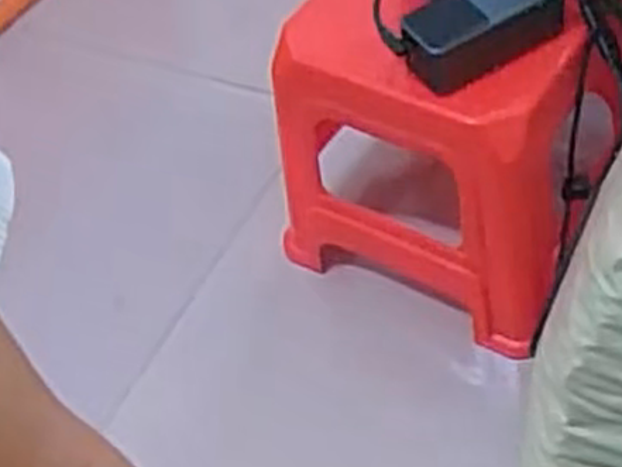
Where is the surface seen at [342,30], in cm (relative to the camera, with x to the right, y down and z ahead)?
(2.6, -16.1, 85.0)

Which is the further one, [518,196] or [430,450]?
[430,450]

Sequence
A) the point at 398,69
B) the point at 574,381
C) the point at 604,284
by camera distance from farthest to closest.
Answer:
the point at 398,69 → the point at 574,381 → the point at 604,284

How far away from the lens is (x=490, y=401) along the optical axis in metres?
0.974

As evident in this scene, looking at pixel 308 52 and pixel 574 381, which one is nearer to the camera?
pixel 574 381

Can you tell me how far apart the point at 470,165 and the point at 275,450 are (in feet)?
1.264

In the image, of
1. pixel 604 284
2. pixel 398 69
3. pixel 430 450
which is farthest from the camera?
pixel 430 450

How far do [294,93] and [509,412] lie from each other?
1.134 ft

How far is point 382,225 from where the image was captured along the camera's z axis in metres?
0.957

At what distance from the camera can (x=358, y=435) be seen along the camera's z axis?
102.6 cm

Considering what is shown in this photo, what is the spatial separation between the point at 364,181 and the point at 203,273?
201 mm

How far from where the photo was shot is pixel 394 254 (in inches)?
38.44

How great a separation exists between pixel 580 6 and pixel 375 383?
413 millimetres

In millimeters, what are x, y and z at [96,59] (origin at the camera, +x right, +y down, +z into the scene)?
(-229, -190, 1226)

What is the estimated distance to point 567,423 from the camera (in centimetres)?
71.7

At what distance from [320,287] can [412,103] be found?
1.068 ft

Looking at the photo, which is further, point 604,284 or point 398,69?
point 398,69

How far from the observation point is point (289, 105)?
0.918 meters

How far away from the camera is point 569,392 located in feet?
2.287

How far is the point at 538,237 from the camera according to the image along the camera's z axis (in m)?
0.895

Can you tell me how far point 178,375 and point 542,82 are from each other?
500 mm

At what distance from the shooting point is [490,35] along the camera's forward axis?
2.719 ft

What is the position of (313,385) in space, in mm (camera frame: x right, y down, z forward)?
(5, 152, 1075)
